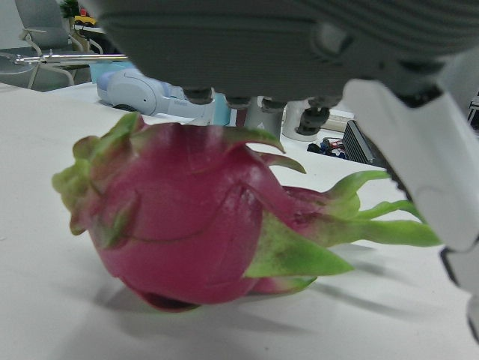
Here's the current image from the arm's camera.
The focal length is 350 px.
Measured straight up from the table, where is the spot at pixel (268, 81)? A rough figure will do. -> 151 mm
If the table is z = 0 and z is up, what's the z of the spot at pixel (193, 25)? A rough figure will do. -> 163 mm
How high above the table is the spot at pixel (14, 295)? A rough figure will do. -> 0 mm
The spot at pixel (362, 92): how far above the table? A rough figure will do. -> 154 mm
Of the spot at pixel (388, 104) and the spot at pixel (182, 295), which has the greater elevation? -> The spot at pixel (388, 104)
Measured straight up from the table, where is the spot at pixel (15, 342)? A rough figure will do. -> 0 mm
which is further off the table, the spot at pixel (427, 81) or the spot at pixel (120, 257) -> The spot at pixel (427, 81)
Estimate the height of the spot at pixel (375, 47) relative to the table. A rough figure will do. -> 164 mm
